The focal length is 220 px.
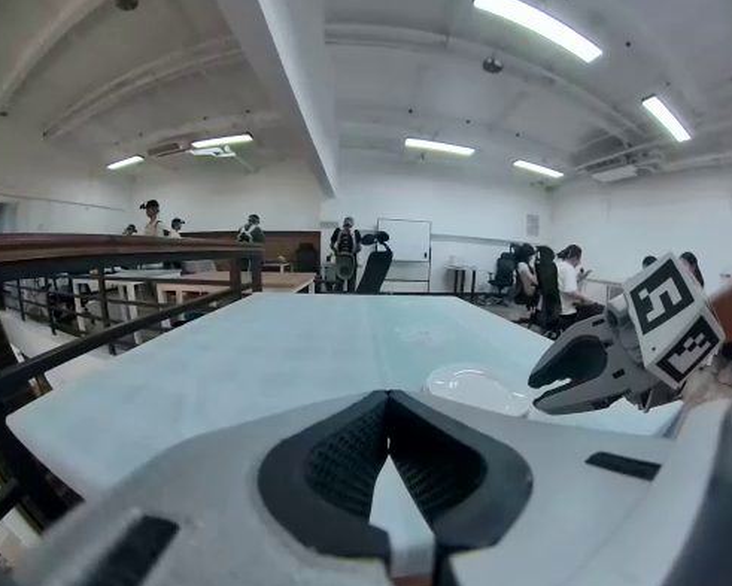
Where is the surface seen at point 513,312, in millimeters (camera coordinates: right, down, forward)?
(2741, 390, 3707)

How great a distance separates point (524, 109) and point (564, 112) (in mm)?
703

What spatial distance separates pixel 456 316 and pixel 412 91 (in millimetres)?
3583

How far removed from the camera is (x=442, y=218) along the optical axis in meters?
4.73

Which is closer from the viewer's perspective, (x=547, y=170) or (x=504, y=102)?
(x=504, y=102)

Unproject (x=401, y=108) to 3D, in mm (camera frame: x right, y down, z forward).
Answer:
(537, -3027, 2999)

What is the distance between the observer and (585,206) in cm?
370.5

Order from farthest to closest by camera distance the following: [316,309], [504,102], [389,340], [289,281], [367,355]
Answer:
[504,102] > [289,281] > [316,309] > [389,340] > [367,355]

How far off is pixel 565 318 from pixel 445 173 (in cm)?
411.8

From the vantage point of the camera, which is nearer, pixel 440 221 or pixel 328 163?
pixel 328 163

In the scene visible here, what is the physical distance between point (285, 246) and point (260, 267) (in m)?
3.73

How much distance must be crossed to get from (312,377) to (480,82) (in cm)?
388.9

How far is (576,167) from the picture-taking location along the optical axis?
3.27 m

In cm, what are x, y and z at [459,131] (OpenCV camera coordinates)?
(168.1, -295.5, 334.8)

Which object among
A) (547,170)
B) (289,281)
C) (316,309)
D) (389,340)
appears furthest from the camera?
(547,170)

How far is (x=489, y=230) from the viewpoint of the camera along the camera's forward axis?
191.03 inches

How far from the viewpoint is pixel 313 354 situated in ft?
1.44

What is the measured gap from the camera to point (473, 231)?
483.6cm

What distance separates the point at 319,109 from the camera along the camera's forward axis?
2.12 m

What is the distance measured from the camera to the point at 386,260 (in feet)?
5.59

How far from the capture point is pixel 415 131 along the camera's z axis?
3394 millimetres

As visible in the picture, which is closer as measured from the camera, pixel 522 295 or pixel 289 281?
pixel 289 281

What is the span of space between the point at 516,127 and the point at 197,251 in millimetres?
4899
